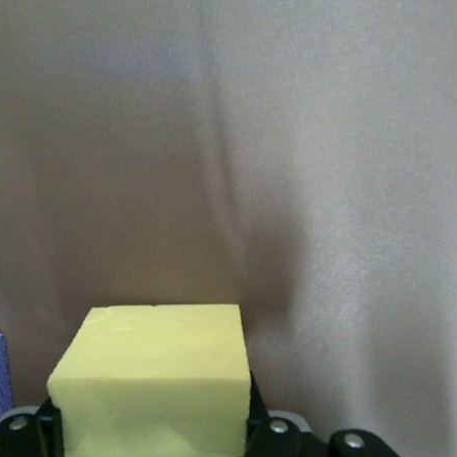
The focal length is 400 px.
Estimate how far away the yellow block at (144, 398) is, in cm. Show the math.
Physical span ≈ 6.0 cm
Edges: (51, 398), (248, 398)
Apparent span = 248 − 51 = 197 px
Depth = focal length × physical span ÷ apparent span = 400 × 6.0 ÷ 197 = 12.2 cm
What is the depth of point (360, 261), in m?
0.16
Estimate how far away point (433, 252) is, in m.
0.15
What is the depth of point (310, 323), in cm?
16.6
